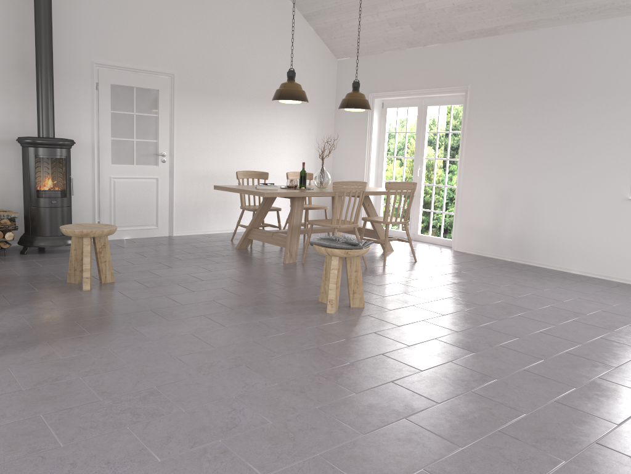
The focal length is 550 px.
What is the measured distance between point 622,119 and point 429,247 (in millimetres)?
2689

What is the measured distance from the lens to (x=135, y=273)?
16.3 ft

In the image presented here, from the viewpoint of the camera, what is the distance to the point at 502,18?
6.20m

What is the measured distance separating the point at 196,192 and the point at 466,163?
3.55 m

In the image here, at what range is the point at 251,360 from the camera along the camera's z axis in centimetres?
301

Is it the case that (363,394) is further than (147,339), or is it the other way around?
(147,339)

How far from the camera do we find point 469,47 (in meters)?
6.77

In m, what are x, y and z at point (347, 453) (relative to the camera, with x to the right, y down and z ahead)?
(0.13, 0.84, 2.11)

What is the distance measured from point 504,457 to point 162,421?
4.58 ft

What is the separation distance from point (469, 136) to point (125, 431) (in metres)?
5.75

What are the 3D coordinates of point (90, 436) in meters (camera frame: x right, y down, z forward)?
(-0.88, 0.78, 2.15)

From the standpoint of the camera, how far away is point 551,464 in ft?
6.90

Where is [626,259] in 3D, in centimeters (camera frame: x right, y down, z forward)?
(315, 23, 553)

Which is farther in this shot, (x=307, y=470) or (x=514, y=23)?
(x=514, y=23)

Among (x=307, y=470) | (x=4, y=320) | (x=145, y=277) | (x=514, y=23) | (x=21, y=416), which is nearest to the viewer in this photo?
(x=307, y=470)

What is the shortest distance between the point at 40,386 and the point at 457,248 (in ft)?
18.1

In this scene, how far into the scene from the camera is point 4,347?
304cm

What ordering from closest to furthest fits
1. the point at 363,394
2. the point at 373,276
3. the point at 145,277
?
1. the point at 363,394
2. the point at 145,277
3. the point at 373,276

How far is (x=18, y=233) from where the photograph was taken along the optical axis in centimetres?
601

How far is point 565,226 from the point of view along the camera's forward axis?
5989mm

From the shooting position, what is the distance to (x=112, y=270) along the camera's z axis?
4.59 m

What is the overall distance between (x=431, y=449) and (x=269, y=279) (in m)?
2.95

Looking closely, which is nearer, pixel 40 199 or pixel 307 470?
pixel 307 470
